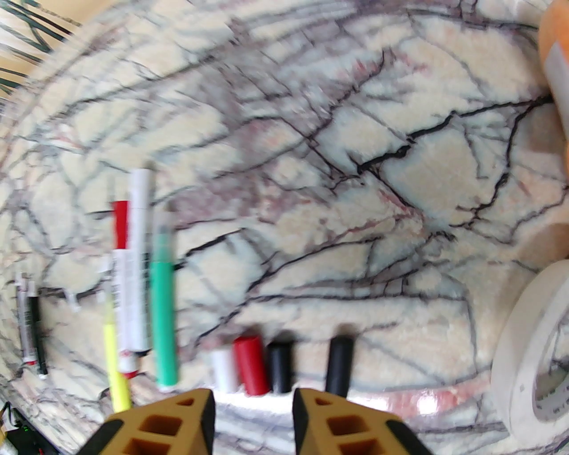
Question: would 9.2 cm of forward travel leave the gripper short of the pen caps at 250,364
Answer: no

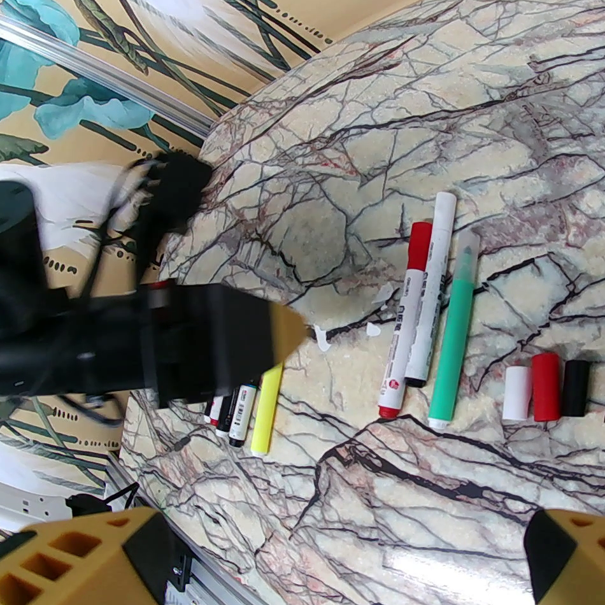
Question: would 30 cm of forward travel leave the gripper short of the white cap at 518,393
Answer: no

